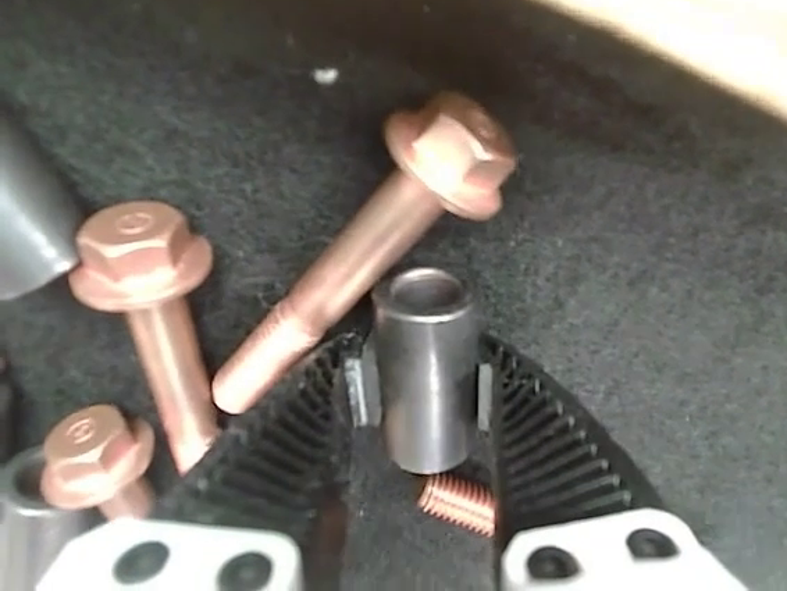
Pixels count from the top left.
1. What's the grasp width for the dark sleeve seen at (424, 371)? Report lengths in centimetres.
1.8
